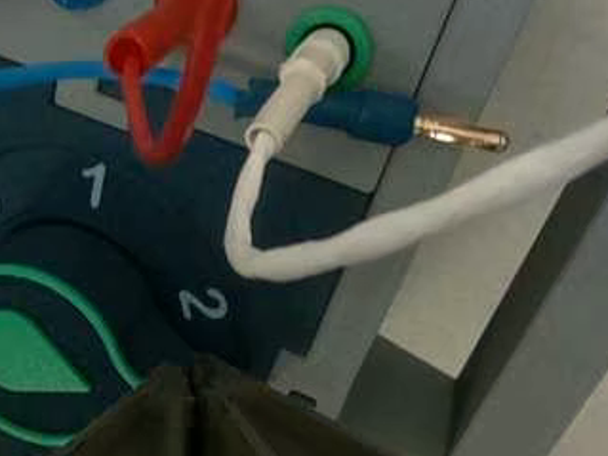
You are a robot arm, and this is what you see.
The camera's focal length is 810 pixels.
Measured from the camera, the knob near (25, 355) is 0.15 m away.
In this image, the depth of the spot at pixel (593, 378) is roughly 0.15 m.
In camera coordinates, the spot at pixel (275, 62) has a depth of 0.14 m.
